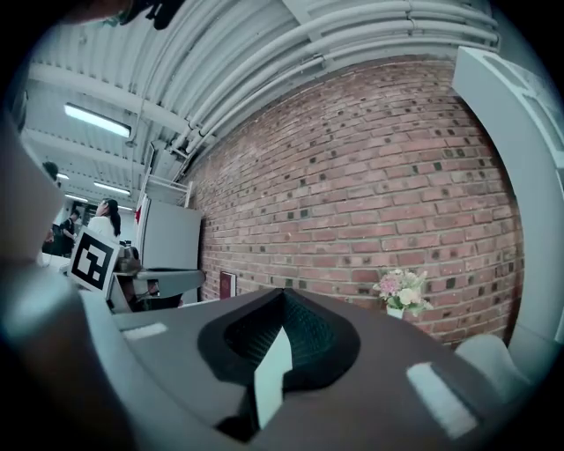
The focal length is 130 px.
I need to know which is nearer the camera, the spot at (207, 118) or the spot at (266, 265). Tell me briefly. The spot at (266, 265), by the look of it.
whats closer to the camera the spot at (172, 286) or the spot at (263, 253)
Tell me briefly. The spot at (172, 286) is closest.
Camera distance of the spot at (211, 129)? (Unit: centimetres) Tell me briefly. About 126.0 cm from the camera.
Of the spot at (352, 229) and the spot at (318, 238), is the latter farther from the camera? Answer yes or no. Yes
